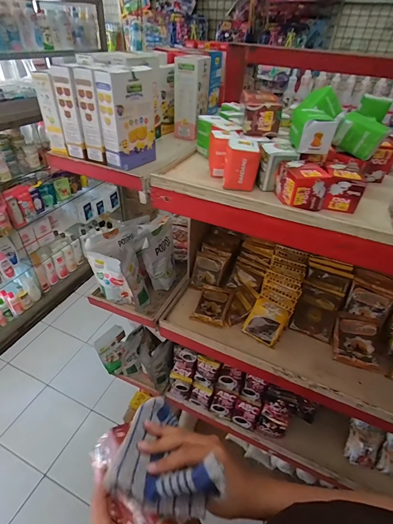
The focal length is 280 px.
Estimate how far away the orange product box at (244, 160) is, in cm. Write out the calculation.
Opposite edges: (245, 138), (237, 190)
True span ≈ 9.4 cm
Apparent span = √((245 - 237)² + (190 - 138)²) = 53 px
Distance = focal length · true span / apparent span = 280 · 9.4 / 53 = 49.7 cm
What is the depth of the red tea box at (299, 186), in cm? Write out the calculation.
Opposite edges: (275, 183), (329, 183)
True span ≈ 8.8 cm
Apparent span = 329 - 275 = 54 px
Distance = focal length · true span / apparent span = 280 · 8.8 / 54 = 45.6 cm
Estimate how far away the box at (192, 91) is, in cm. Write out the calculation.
Opposite edges: (192, 54), (191, 140)
True span ≈ 21.3 cm
Apparent span = √((192 - 191)² + (140 - 54)²) = 86 px
Distance = focal length · true span / apparent span = 280 · 21.3 / 86 = 69.3 cm
